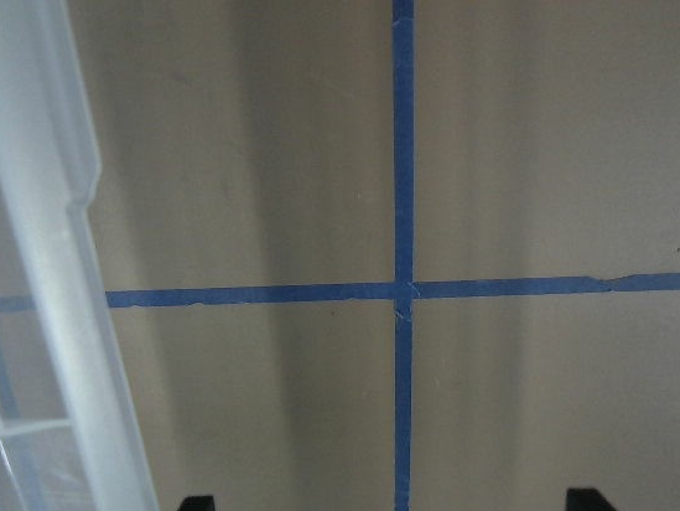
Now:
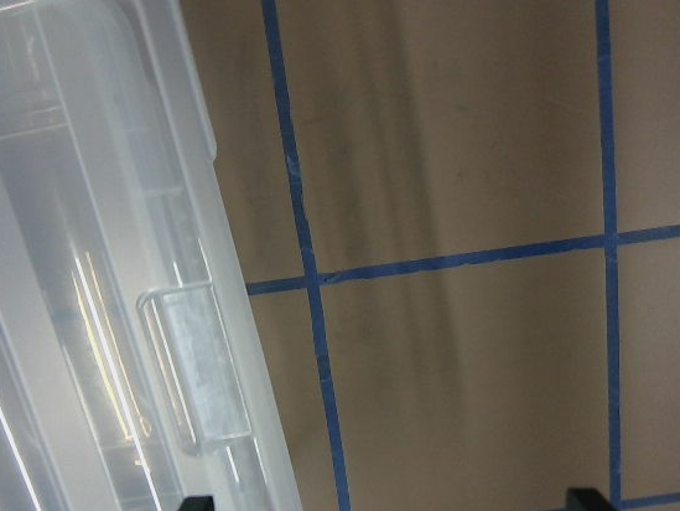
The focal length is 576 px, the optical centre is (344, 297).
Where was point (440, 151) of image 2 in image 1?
[152, 142]
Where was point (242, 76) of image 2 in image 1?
out of view
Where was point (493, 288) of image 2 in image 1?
[238, 338]
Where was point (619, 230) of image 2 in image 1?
[416, 278]
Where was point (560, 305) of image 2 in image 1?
[331, 369]
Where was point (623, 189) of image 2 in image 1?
[424, 223]
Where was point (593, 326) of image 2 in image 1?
[377, 399]
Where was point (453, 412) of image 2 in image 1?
[191, 484]
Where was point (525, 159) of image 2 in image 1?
[281, 166]
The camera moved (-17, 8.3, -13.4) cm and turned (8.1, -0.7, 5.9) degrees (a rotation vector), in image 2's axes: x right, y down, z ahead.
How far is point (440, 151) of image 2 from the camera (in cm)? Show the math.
In image 1: (152, 142)
Lens distortion: small
Corrected for the turn = (152, 142) rotated by (-8.1, 0.7, -5.9) degrees = (154, 246)
Parallax in x = 154 - 440 = -286 px
Pixels from centre = 154 - 344 = -190 px
Depth = (focal length * move right - pixels from centre * move ahead) / parallax = (576 * (-17) - (-190) * (-13.4)) / (-286) = (-9792 - 2546) / (-286) = -12338 / (-286) = 43.1 cm
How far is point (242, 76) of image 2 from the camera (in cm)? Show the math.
In image 1: out of view, so can't triangulate
Estimated depth ≈ 41.6 cm
